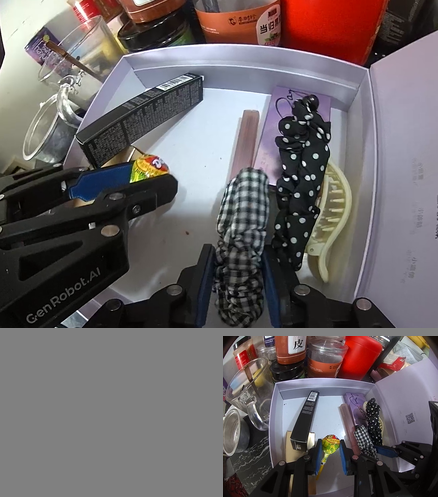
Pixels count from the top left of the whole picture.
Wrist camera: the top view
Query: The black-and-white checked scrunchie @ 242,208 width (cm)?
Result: About 3 centimeters.
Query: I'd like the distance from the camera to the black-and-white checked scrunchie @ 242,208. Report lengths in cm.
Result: Roughly 12 centimeters.
